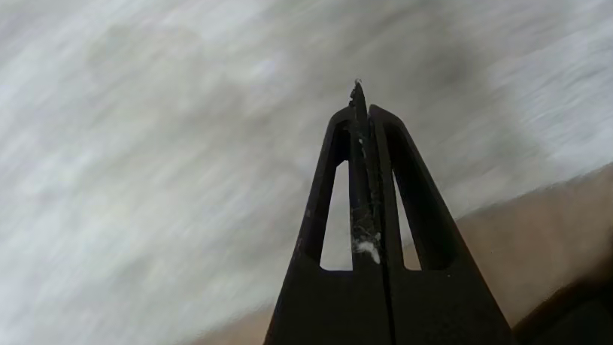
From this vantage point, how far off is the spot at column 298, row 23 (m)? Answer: 0.32 m
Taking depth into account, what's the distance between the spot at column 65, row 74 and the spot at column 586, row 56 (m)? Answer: 0.37 m
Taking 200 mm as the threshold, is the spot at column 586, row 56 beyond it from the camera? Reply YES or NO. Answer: YES
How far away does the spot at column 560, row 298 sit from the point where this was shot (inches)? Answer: 21 in
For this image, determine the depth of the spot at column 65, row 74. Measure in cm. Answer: 32 cm
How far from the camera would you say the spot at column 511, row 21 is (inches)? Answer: 13 in
